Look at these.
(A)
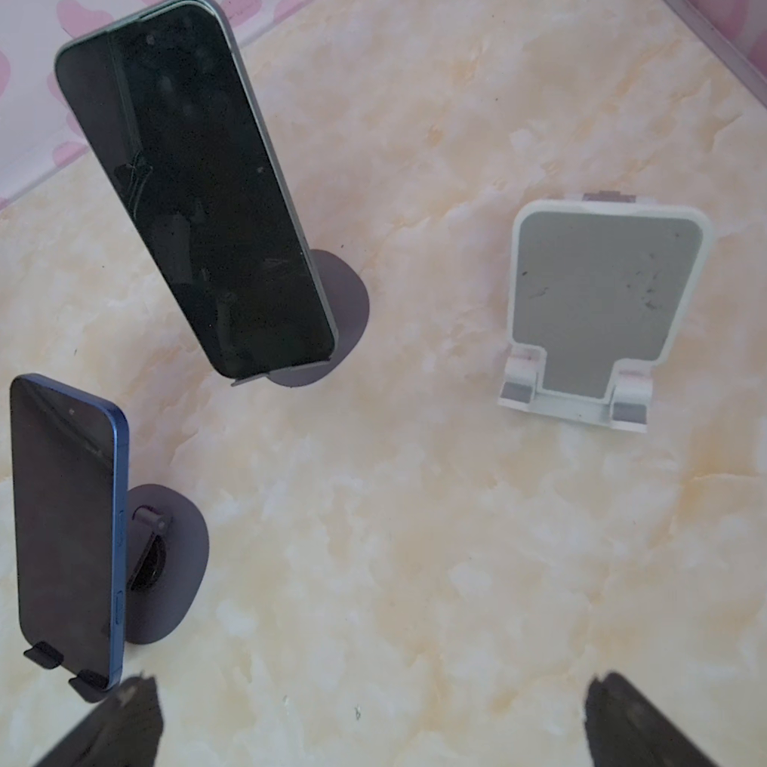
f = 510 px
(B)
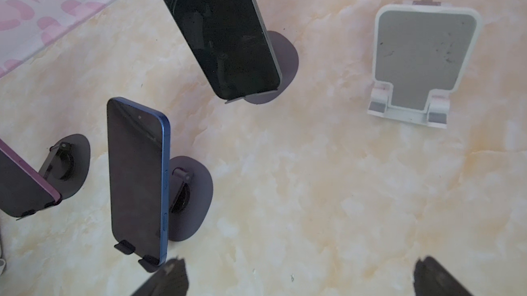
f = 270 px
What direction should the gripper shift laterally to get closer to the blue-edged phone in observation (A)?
left
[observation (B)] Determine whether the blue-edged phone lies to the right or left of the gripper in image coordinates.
left
